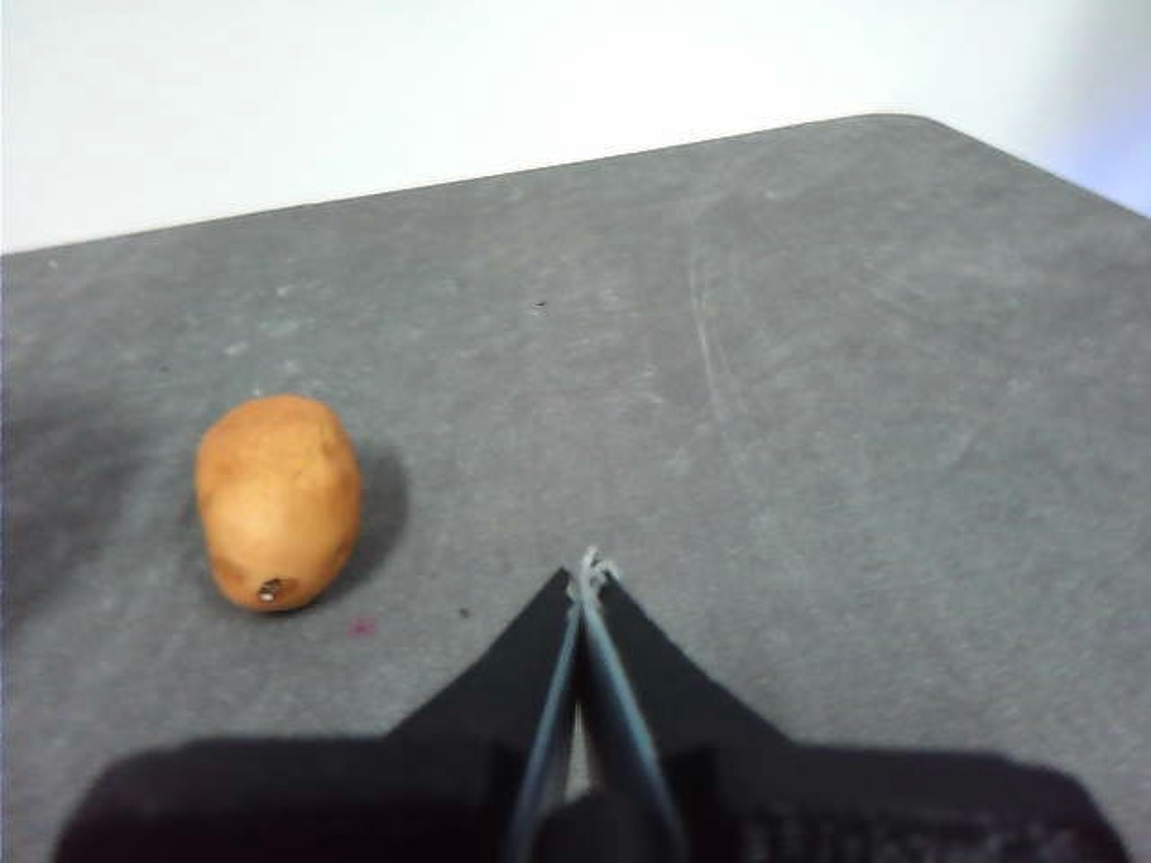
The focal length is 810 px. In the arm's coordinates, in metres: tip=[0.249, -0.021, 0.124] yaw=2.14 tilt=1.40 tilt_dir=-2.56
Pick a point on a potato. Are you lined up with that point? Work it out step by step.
Potato: pixel (279, 502)
Where the gripper would land if it went straight down: below the picture
Offset right in the picture ~ -0.114 m
Offset up in the picture ~ 0.128 m
Picture right, in the arm's axes = (cos(yaw), sin(yaw)) = (cos(2.14), sin(2.14)) = (-0.539, 0.842)
Picture up, in the arm's axes = (-sin(yaw), cos(yaw)) = (-0.842, -0.539)
Move = offset right * picture right + offset up * picture up = -0.114 * (-0.539, 0.842) + 0.128 * (-0.842, -0.539) = (-0.046, -0.165) m
Goal = tip + move = (0.249, -0.021) + (-0.046, -0.165) = (0.203, -0.186) m
Distance to move = sqrt((-0.046)**2 + (-0.165)**2) = 0.171 m
Lined up (within 0.02 m)? 0.171 >= 0.02, so no
